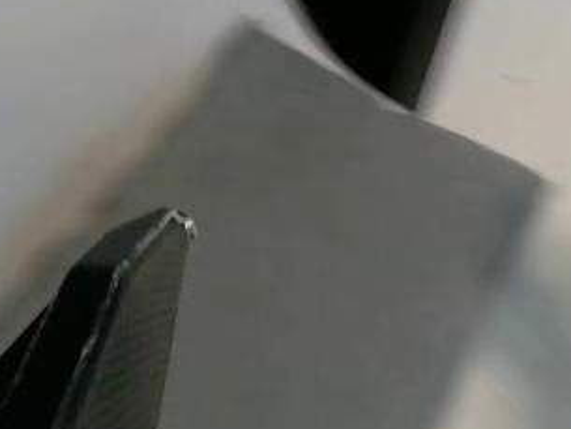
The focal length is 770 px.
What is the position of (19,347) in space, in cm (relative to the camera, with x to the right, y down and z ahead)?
(-2.7, 1.3, 8.2)

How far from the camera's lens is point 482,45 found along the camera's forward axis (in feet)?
1.985

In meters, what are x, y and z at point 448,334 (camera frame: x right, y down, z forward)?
(0.101, 0.074, 0.477)

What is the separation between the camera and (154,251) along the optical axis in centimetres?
9.7

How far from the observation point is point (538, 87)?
2.199ft

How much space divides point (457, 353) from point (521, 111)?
0.306m

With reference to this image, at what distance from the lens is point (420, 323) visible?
1.561 ft

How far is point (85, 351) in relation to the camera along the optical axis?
79 millimetres

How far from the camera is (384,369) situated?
0.457m

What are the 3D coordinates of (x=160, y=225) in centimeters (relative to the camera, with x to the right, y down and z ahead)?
(-1.6, 0.1, 10.5)

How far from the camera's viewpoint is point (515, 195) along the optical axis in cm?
53.3

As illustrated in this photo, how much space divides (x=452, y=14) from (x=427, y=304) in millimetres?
232

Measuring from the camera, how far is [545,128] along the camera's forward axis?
72.1cm

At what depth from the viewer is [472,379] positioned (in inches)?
18.46
